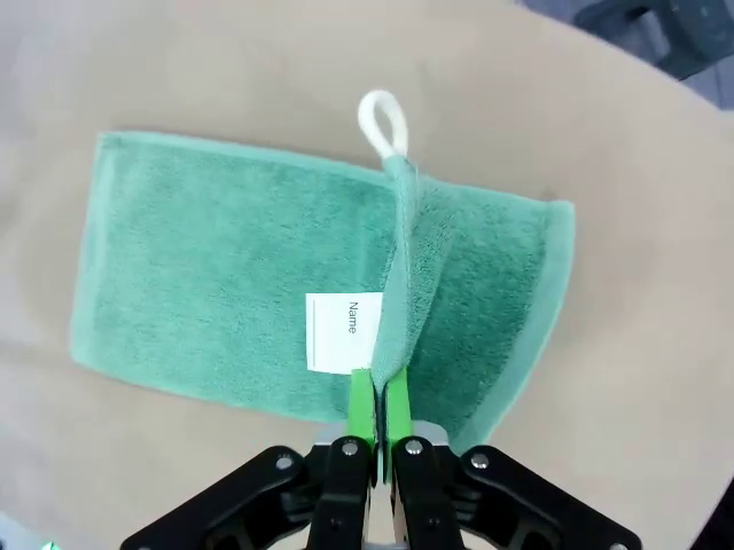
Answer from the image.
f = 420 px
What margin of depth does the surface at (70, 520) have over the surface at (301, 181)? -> From the viewpoint, the surface at (70, 520) is farther than the surface at (301, 181) by approximately 5.7cm.
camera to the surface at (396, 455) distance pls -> The range from the camera to the surface at (396, 455) is 10.1cm.
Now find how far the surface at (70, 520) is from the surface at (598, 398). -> The surface at (598, 398) and the surface at (70, 520) are 53.6cm apart.
